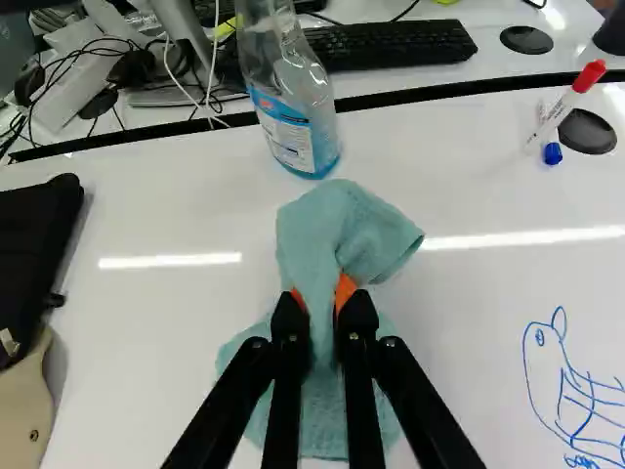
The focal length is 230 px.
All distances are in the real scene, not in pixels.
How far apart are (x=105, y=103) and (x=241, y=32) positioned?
1.421 ft

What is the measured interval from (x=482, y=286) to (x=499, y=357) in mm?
70

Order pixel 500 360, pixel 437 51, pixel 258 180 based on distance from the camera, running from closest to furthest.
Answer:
pixel 500 360 → pixel 258 180 → pixel 437 51

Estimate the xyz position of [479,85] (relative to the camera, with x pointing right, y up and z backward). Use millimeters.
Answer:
(258, 258, -376)

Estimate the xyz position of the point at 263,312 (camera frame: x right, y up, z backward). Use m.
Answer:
(-0.067, -0.080, -0.270)

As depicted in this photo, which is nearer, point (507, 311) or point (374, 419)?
point (374, 419)

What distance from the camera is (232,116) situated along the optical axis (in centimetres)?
40.8

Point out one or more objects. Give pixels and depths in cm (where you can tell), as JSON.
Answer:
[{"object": "blue doodle", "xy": [576, 392], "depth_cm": 20.8}, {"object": "round black grommet", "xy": [587, 132]}, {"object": "bunched green towel", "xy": [343, 224], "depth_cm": 14.8}, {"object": "clear spray bottle", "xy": [294, 113]}]

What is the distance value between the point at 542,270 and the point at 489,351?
0.368 feet

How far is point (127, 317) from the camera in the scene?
285 millimetres

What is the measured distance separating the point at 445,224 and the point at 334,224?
205mm

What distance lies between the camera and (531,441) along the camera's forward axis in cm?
19.8

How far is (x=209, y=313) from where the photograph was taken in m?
0.28

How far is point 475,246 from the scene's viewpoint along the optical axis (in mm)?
273

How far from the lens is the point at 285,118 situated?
250 mm

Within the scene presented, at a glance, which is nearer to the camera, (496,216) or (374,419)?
(374,419)

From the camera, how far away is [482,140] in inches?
13.06

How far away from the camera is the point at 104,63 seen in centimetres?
44.1
